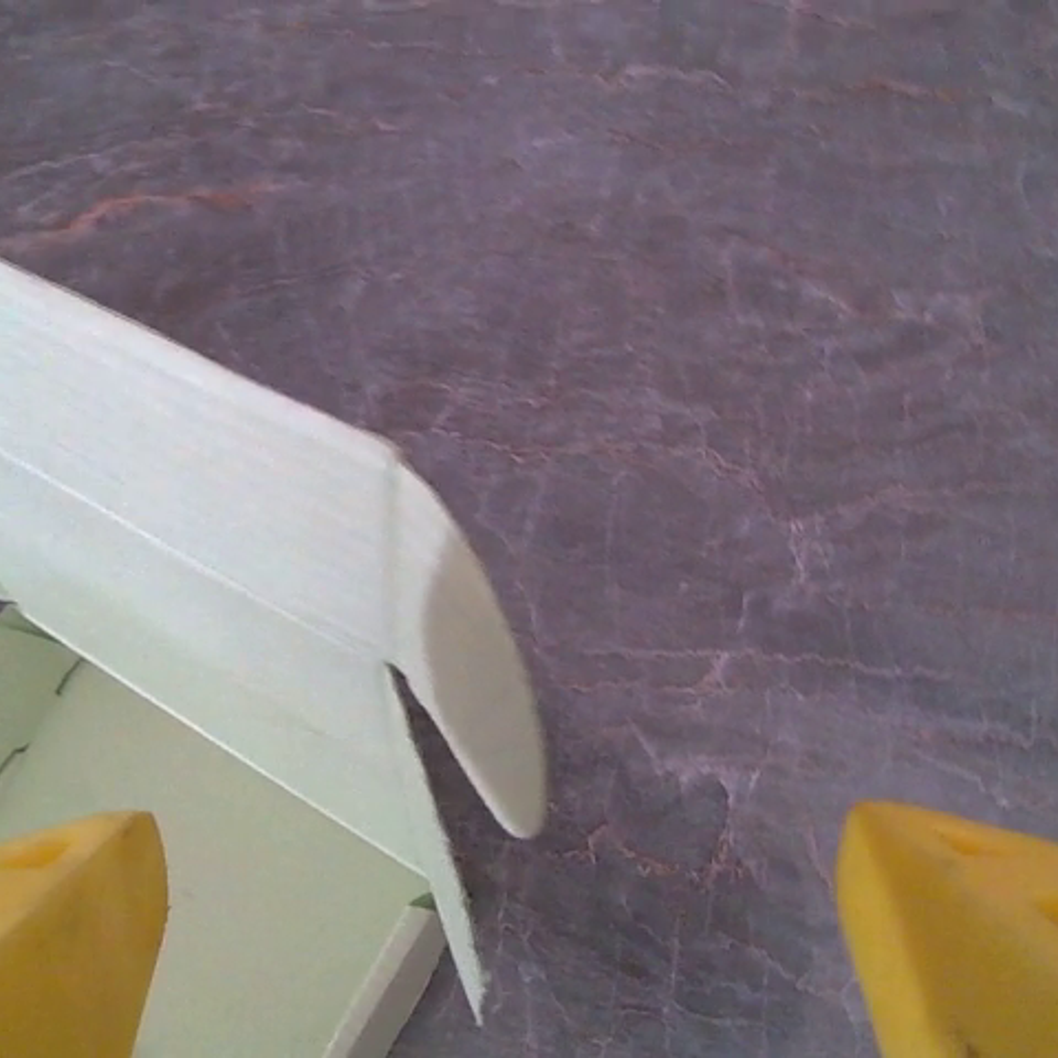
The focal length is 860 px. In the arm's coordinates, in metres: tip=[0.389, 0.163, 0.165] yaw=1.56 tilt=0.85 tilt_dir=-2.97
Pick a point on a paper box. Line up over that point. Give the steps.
Paper box: at (223, 560)
Going straight down, the gripper lands at: (608, 855)
Gap right in the image ≈ -0.044 m
Gap up in the image ≈ 0.041 m
Image right, in the arm's axes = (cos(yaw), sin(yaw)) = (cos(1.56), sin(1.56)) = (0.011, 1.000)
Image up, in the arm's axes = (-sin(yaw), cos(yaw)) = (-1.000, 0.011)
Move = gap right × image right + gap up × image up = -0.044 × (0.011, 1.000) + 0.041 × (-1.000, 0.011) = (-0.041, -0.044) m
Goal = tip + move = (0.389, 0.163) + (-0.041, -0.044) = (0.348, 0.119) m
Distance to move = √((-0.041)² + (-0.044)²) = 0.060 m
Lined up before the move (within 0.02 m)? 0.060 ≥ 0.02, so no
